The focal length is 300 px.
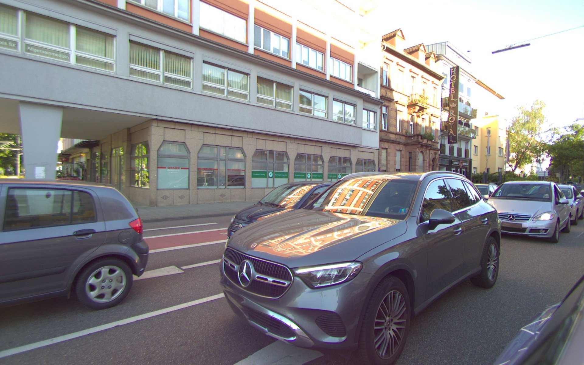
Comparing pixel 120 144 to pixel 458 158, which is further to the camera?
pixel 458 158

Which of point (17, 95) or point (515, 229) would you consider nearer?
point (515, 229)

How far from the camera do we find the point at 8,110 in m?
12.8

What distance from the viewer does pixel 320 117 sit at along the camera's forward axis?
69.0 ft

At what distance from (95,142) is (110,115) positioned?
13.5 metres

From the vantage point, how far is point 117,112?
13040 mm

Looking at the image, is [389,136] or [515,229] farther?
[389,136]

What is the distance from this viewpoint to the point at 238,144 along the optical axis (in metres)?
17.3

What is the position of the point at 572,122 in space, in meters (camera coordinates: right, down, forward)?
(40.16, -7.67, 42.59)

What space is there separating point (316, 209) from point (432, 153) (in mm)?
34110

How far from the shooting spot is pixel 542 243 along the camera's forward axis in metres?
7.25

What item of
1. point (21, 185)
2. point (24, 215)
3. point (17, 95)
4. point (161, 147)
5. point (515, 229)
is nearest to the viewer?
point (21, 185)

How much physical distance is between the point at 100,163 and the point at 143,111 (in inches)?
514

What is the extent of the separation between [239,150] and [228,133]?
116 cm

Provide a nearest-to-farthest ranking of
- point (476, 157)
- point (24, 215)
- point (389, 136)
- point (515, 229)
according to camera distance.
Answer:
point (24, 215)
point (515, 229)
point (389, 136)
point (476, 157)

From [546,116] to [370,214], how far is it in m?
54.8

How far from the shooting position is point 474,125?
42.7 meters

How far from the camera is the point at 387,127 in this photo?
2819cm

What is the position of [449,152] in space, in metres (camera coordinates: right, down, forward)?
(19.93, -3.12, 37.33)

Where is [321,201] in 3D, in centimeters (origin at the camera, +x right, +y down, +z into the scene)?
(47, 30, 423)

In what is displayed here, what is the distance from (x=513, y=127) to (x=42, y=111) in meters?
57.3

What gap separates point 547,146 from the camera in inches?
1678

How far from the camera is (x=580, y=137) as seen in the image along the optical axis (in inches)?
1641
